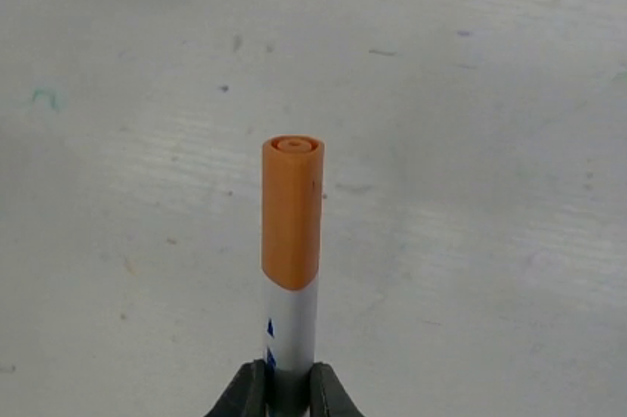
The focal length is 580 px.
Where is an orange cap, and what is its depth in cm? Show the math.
Location: (291, 186)
Endpoints: (291, 289), (293, 136)
Size in pixels = √((293 - 291)² + (289 - 136)²) = 153 px
Actual size ≈ 3.2 cm
Depth = focal length · actual size / size in pixels = 580 · 3.2 / 153 = 12.1 cm
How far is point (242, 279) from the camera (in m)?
0.295
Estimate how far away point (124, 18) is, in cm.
26.2
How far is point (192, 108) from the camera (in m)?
0.269
